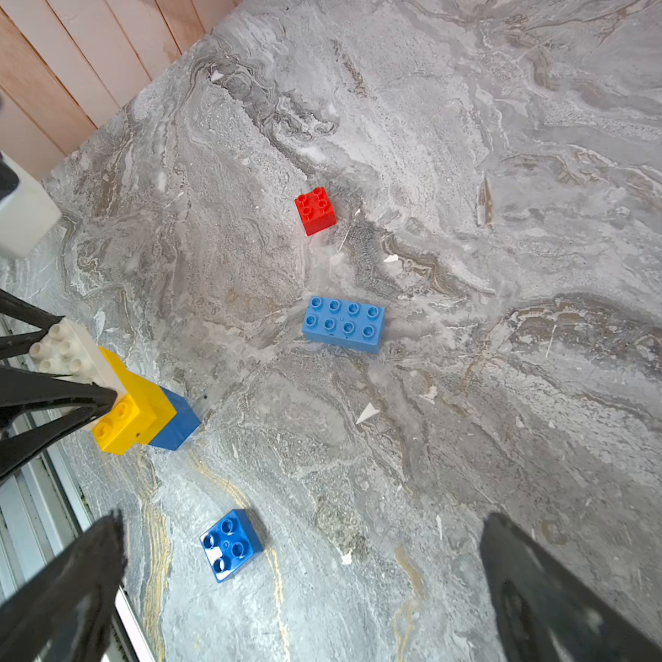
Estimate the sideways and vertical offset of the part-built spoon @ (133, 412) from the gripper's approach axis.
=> 11.0 centimetres to the left, 6.2 centimetres down
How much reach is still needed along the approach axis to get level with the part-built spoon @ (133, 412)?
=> 12.4 centimetres
